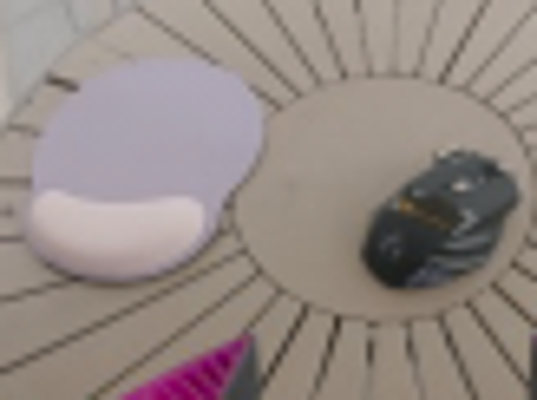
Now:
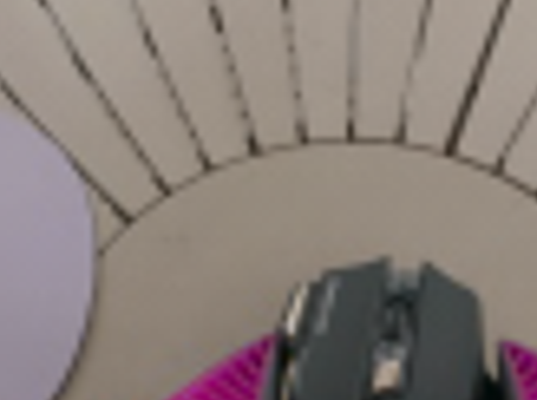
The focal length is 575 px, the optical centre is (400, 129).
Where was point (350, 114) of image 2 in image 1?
[392, 65]
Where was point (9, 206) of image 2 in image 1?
[208, 102]
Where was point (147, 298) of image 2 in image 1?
[290, 140]
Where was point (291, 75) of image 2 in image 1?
[362, 46]
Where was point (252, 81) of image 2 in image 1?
[341, 48]
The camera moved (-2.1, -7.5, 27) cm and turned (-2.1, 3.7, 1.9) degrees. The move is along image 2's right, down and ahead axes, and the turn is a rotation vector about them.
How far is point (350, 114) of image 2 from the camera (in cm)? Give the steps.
Match in image 1: (392, 65)
Lens distortion: small
Corrected for the turn = (392, 65) rotated by (2.1, -3.7, -1.9) degrees = (352, 44)
Disparity in y = 44 - 114 = -70 px
Pixels from centre = 44 - 129 = -85 px
Depth = (focal length * move down - pixels from centre * move ahead) / disparity = (575 * (-7.5) - (-85) * 27) / (-70) = (-4312.5 - (-2295)) / (-70) = -2017.5 / (-70) = 28.8 cm
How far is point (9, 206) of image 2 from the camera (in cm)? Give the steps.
Match in image 1: (208, 102)
Lens distortion: too large to triangulate
Estimated depth ~ 23.3 cm
